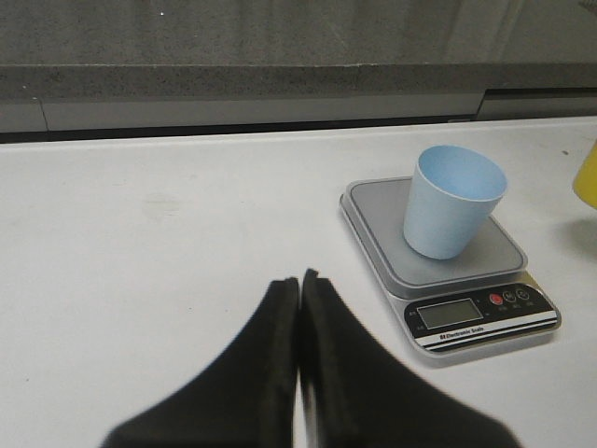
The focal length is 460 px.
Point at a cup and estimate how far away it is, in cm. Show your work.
Pixel: (457, 186)
Edge pixels: (436, 258), (469, 149)
Apparent size = √((469 - 436)² + (258 - 149)²) = 114 px
Real size ≈ 10.1 cm
Depth = focal length · real size / apparent size = 460 · 10.1 / 114 = 40.8 cm
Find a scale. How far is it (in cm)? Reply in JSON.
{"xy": [463, 303], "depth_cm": 40.0}
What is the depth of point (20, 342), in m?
0.352
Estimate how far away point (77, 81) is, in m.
0.503
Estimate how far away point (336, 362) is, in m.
0.076
